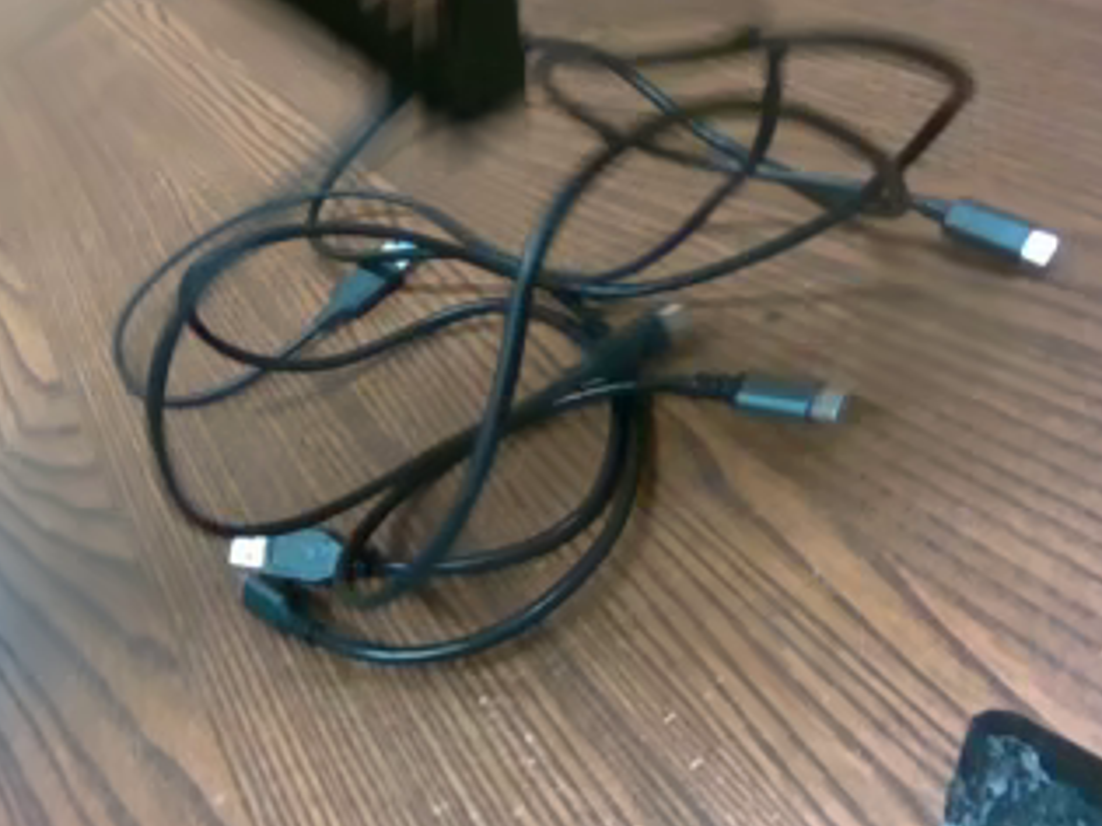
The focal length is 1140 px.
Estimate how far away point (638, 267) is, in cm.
38.5
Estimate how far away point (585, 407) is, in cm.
34.7
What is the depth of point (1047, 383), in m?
0.29
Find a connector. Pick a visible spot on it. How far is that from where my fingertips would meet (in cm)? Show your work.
Where the fingertips would meet: at (401, 765), depth ≈ 9.5 cm
Connector: at (984, 229), depth ≈ 32.9 cm
Ahead = object depth − fingertip depth = 32.9 − 9.5 = 23.4 cm
Right of the fingertips ≈ 16.9 cm
Down from the fingertips ≈ -6.9 cm
Straight-line distance = √(ahead² + right² + down²) = √(23.4² + 16.9² + (-6.9)²) = 29.7 cm
